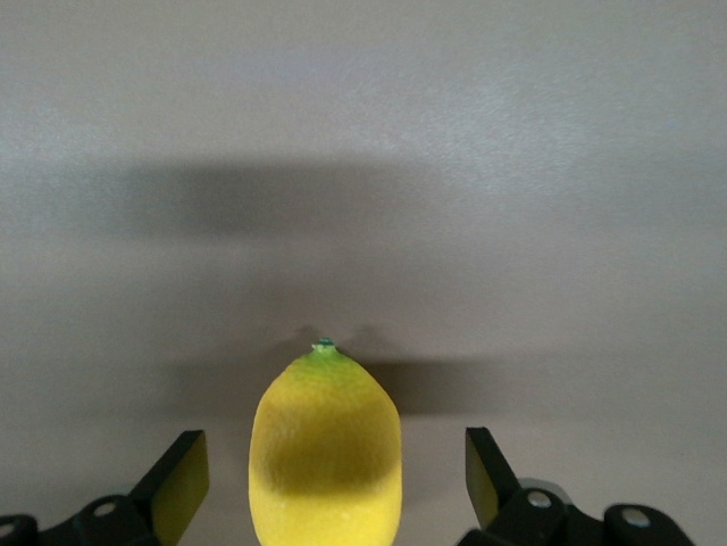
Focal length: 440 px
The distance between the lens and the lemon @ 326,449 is 0.15 meters.
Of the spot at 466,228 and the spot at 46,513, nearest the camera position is the spot at 466,228.
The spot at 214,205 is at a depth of 0.18 meters.
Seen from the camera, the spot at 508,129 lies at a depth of 0.17 meters.
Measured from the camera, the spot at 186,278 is 0.19 meters away.
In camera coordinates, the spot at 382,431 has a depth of 0.16 meters.
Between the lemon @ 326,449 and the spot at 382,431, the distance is 0.02 meters.
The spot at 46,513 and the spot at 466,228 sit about 0.25 meters from each other.
